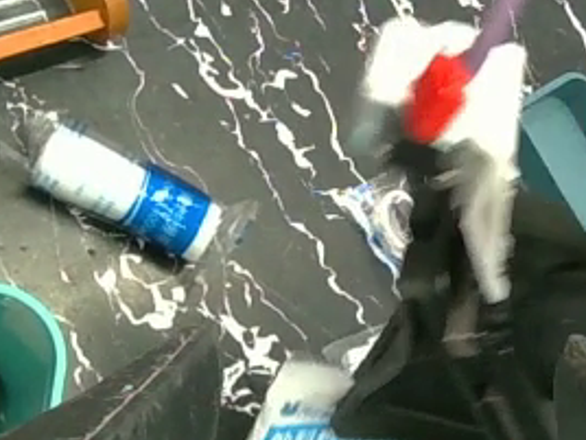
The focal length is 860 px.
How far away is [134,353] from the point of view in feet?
1.333

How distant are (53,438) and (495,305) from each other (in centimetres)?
17.9

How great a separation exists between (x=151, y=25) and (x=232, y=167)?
0.279 ft

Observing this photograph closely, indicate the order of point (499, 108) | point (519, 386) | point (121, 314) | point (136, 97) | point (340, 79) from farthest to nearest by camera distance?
point (340, 79)
point (136, 97)
point (121, 314)
point (519, 386)
point (499, 108)

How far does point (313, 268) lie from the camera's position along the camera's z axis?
0.459m

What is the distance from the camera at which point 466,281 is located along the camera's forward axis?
0.851ft

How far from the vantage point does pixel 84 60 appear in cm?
43.8

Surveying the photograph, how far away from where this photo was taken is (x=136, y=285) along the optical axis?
415 millimetres

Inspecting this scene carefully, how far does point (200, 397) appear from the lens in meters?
0.140

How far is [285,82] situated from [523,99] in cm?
17.7

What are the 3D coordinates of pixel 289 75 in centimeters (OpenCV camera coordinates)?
(-0.1, -8.1, 48.8)

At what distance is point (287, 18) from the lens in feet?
1.637

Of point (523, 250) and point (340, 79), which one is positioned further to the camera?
point (340, 79)

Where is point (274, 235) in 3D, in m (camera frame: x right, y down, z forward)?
(-0.009, 0.008, 0.455)

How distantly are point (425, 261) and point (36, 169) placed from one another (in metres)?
0.200

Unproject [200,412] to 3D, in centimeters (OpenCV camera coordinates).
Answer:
(-1.5, 3.1, 13.9)

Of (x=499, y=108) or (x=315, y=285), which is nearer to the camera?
(x=499, y=108)

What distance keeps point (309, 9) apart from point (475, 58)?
281 mm

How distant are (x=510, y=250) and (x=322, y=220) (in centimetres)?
20.8

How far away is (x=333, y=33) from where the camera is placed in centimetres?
51.1

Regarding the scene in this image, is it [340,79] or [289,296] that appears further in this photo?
[340,79]

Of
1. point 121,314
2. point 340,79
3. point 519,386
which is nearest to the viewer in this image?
point 519,386

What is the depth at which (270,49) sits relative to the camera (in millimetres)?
487
